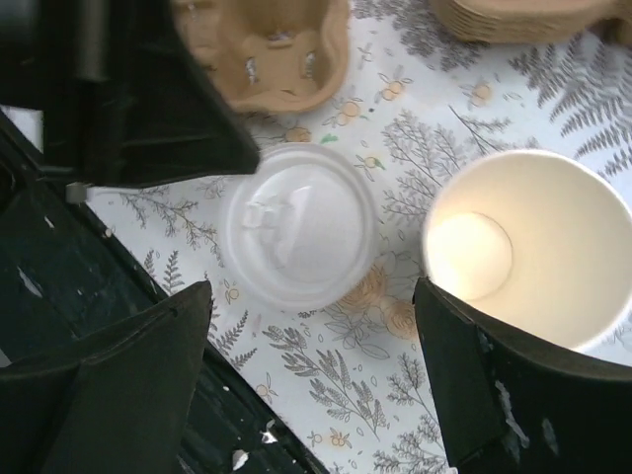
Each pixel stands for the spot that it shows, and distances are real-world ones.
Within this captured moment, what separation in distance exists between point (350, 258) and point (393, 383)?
111 millimetres

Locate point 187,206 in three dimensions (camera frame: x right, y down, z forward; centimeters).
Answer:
(-9.9, -2.6, 29.7)

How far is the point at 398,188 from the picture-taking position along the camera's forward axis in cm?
27.9

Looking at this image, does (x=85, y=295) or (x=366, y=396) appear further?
(x=85, y=295)

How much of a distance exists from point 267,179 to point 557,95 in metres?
0.212

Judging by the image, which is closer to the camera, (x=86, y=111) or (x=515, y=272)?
(x=86, y=111)

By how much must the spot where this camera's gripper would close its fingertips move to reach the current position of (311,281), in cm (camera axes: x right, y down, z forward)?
(-0.1, 0.4, 7.2)

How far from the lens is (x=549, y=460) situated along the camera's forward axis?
6.6cm

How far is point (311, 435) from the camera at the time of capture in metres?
0.276

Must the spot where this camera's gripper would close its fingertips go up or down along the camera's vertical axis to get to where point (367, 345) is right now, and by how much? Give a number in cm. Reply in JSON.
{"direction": "down", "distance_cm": 5.4}

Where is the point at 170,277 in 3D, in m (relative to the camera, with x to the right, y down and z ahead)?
(-0.112, 0.028, 0.296)

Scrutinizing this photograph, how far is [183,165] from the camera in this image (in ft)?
0.625

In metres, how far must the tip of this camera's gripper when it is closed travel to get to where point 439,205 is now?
0.068

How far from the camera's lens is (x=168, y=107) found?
0.164 m

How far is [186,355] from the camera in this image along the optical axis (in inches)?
4.69

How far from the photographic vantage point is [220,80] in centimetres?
26.5

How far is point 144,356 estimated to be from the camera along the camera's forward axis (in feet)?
0.299

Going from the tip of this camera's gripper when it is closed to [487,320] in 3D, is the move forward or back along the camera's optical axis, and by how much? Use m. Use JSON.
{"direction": "back", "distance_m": 0.046}

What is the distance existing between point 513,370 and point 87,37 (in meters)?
0.144

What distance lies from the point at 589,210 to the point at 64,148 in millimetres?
208

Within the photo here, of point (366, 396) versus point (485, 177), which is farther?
point (366, 396)

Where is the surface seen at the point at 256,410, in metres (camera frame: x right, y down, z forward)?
(-0.044, 0.125, 0.286)

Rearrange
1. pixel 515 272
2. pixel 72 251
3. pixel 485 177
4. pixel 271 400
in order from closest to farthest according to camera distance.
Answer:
pixel 485 177 → pixel 515 272 → pixel 271 400 → pixel 72 251

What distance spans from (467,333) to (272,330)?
0.668 feet

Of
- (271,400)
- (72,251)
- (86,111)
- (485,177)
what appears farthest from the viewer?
(72,251)

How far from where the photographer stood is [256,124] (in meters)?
0.295

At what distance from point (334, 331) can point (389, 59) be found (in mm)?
203
